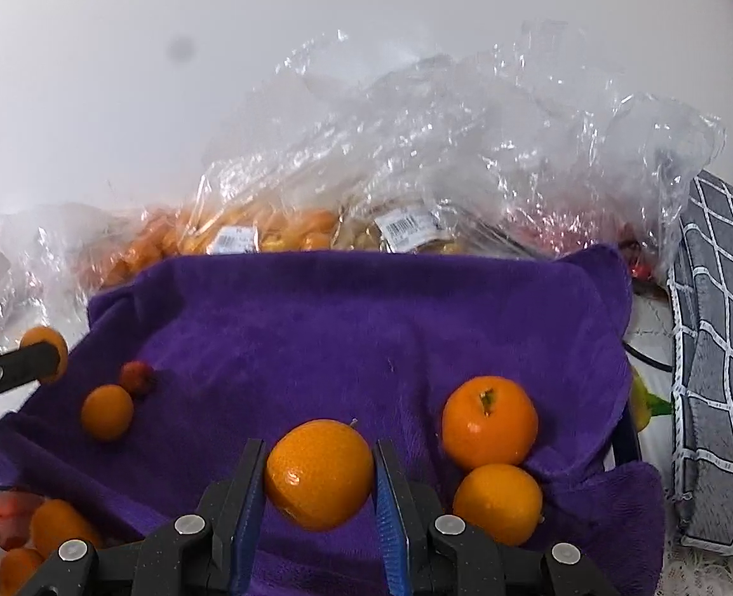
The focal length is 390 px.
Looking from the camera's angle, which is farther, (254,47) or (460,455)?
(254,47)

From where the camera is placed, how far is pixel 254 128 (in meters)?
0.357

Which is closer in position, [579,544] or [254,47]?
[579,544]

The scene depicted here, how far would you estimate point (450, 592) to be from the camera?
58 millimetres

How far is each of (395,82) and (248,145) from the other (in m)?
0.159

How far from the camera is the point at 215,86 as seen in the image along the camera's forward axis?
0.375 metres

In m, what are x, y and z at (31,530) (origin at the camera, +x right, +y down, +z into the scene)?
(-0.153, 0.103, 0.105)

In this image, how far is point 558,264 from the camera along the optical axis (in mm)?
235

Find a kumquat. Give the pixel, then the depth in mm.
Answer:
(107, 413), 176 mm

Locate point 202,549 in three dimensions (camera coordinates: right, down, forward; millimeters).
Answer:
(-33, 51, 62)

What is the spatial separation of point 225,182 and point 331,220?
12.6 centimetres

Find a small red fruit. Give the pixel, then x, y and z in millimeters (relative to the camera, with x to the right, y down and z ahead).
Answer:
[138, 377], at (-142, 47, 211)

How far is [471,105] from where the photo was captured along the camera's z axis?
290 mm

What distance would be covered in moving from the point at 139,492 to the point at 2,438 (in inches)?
4.18

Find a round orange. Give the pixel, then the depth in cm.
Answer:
(318, 473), 9.4 cm

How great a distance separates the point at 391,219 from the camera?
30.6 cm

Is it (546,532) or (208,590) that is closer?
(208,590)

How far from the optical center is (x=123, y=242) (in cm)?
35.7

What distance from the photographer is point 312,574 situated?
9.8 cm

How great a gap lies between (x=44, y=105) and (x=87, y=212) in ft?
0.900
